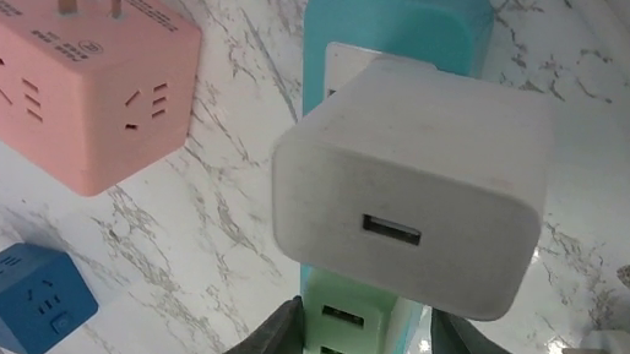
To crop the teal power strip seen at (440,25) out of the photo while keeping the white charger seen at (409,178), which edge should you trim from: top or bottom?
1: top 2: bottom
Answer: 1: top
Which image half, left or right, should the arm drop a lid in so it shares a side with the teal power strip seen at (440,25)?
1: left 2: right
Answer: 2: right
